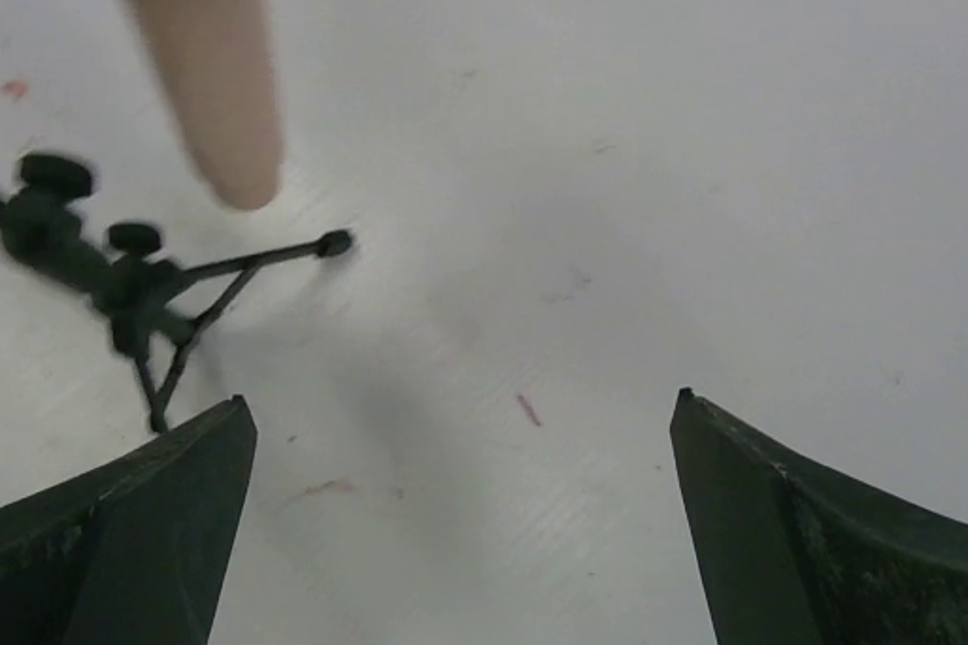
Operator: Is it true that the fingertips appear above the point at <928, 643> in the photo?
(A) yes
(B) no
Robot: A
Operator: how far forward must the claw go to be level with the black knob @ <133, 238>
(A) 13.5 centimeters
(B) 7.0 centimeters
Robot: A
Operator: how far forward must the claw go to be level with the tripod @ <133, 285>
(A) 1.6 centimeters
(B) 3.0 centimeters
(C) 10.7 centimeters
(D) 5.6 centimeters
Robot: C
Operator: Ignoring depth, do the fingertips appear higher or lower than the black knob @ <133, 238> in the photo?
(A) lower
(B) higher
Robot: A
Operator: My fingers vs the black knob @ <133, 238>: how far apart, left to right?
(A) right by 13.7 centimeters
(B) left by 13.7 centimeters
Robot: B
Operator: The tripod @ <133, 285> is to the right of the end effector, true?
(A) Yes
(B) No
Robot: B
